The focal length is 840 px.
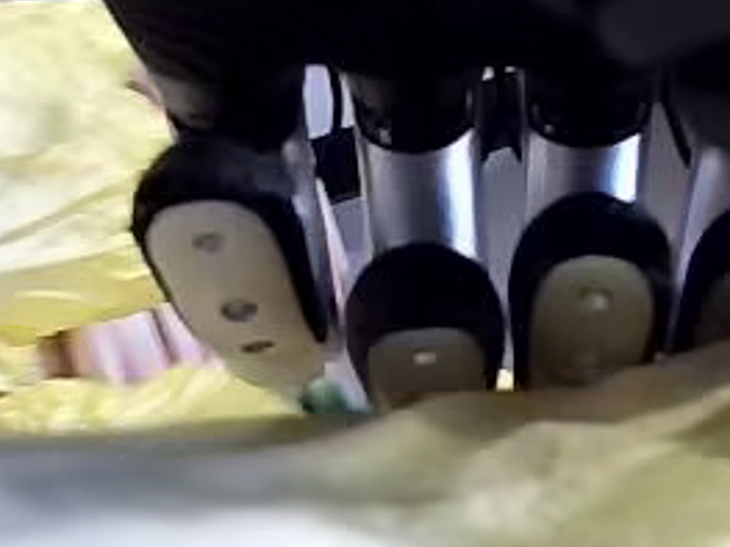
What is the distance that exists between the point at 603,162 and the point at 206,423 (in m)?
0.06

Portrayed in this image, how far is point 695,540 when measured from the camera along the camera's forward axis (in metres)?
0.08

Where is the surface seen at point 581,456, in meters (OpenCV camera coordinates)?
(0.024, 0.020, 0.088)

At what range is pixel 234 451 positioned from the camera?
0.303 ft

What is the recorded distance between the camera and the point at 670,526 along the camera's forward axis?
83 millimetres

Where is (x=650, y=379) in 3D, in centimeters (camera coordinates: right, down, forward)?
(3.4, 1.2, 9.5)

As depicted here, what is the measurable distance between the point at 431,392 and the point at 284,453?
27mm

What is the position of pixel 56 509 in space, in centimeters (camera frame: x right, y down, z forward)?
(-3.1, 2.4, 8.5)

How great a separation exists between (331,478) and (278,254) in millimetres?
29

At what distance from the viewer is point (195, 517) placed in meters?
0.08

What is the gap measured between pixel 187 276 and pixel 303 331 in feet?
0.06

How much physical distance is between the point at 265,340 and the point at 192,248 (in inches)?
0.69

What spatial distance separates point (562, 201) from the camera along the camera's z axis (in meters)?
0.11

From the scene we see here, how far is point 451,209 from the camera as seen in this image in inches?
4.58

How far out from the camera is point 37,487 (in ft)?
0.29

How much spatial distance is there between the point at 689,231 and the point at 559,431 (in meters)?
0.03

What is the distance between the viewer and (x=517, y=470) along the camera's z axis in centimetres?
8.8

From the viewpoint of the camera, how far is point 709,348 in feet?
0.32

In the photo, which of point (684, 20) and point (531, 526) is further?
point (531, 526)
